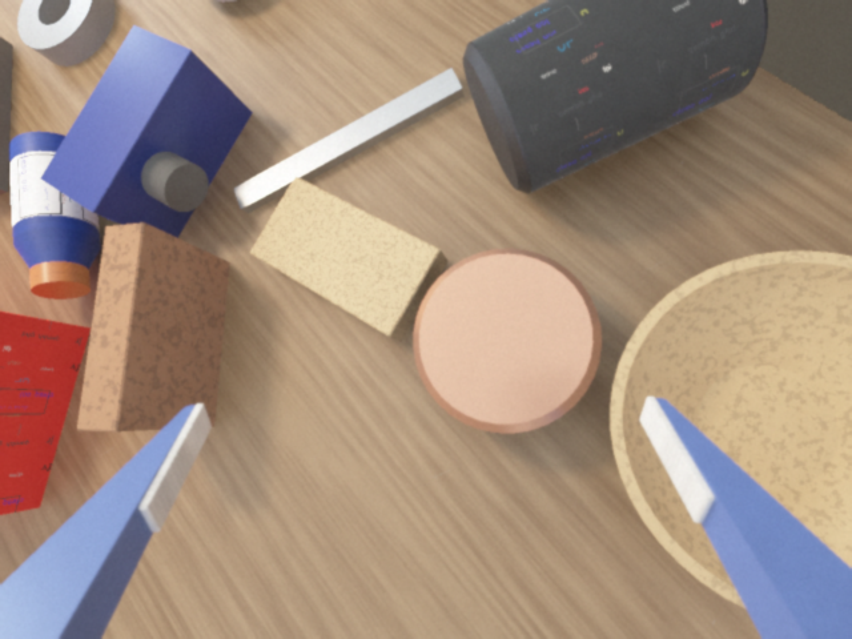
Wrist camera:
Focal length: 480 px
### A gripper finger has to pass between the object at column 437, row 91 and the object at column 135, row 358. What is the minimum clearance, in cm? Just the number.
3.3

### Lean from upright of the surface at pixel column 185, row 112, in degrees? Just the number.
0

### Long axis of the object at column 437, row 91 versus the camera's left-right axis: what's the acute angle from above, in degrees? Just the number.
23

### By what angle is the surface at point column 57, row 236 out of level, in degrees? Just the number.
54

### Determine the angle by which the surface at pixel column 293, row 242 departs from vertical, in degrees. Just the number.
90

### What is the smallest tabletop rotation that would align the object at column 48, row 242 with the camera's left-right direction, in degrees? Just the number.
76

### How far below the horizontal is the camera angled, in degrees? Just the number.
72

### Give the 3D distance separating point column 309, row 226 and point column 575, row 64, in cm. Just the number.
15.4

